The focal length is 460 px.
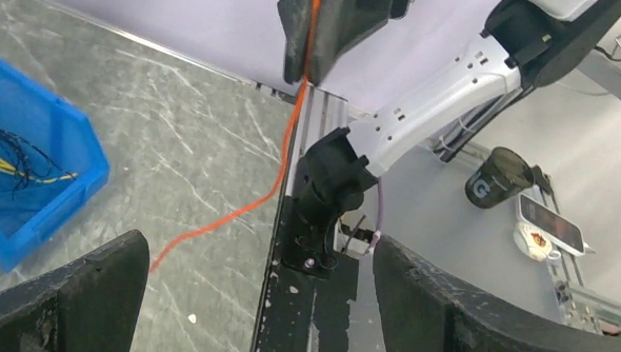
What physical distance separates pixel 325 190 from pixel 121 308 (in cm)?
45.0

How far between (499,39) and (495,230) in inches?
17.15

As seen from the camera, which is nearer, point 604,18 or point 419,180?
point 604,18

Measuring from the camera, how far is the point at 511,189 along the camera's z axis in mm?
790

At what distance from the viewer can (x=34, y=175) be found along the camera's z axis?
0.515 meters

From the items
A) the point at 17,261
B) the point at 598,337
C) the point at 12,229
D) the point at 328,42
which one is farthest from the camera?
the point at 12,229

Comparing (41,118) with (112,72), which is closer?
(41,118)

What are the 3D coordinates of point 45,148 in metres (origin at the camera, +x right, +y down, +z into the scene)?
(-0.314, -0.033, 0.516)

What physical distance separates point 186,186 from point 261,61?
0.318 metres

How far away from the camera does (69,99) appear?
0.611m

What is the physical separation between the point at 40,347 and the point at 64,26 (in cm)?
74.9

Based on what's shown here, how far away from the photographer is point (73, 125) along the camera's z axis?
0.472 metres

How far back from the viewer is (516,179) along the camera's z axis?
788mm

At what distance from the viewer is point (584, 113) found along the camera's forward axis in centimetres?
113.9

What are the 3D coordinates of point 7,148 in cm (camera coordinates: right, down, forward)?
(-36.3, -3.4, 51.7)

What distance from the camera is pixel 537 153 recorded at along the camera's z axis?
1.243 m

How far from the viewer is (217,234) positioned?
1.905ft
